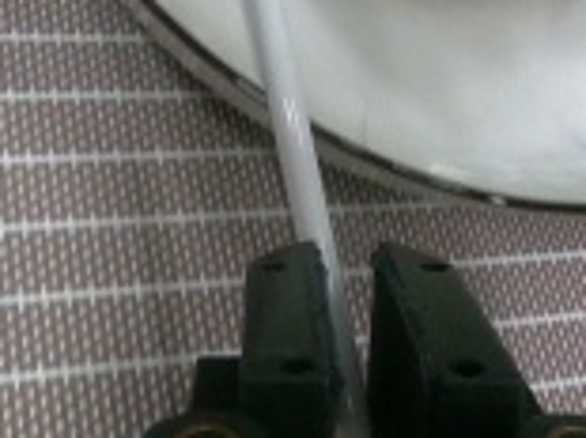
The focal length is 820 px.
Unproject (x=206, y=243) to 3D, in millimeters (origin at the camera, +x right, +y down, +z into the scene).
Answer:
(-15, 4, 144)

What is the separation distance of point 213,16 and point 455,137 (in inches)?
2.00

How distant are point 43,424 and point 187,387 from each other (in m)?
0.023

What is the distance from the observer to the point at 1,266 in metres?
0.132

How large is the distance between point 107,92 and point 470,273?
0.076m

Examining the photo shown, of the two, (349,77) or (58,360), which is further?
(349,77)

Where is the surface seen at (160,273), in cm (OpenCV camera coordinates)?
(-2.3, 0.9, 13.9)

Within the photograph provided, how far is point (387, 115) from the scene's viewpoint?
6.19 inches

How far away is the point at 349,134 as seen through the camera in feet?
0.492

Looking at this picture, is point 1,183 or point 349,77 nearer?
point 1,183

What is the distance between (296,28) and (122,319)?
67 millimetres

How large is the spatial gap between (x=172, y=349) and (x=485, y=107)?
0.080 meters

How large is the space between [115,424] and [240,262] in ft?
0.118

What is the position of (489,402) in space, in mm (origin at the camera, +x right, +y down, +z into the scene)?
(18, 17, 74)

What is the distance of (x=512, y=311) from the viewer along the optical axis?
157 mm

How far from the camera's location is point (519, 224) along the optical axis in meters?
0.167

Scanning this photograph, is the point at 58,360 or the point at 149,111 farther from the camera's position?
the point at 149,111

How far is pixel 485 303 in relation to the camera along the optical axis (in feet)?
0.513

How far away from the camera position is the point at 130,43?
0.158m

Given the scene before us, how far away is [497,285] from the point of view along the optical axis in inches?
6.26

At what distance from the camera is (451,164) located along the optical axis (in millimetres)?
151
